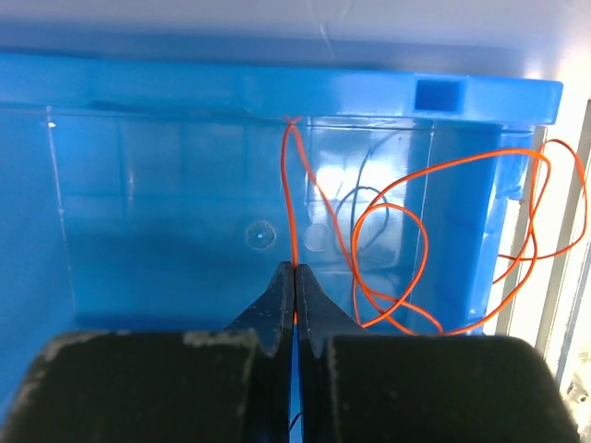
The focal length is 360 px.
Along the camera's viewing axis, the point at (202, 102) is 3.4 in out.
The distance between the camera and the point at (443, 175) comes out to 7.4 in.
The distance between the lens and the point at (304, 326) is 3.3 in.
The distance from the camera to the point at (47, 15) is 7.0 in.
Looking at the point at (498, 360) and the point at (35, 292), what sits nearer the lens is the point at (498, 360).
The camera is separated from the point at (283, 161) by 7.8 in.
The vector from the point at (202, 102) to the point at (283, 161) has a length of 4.4 in.
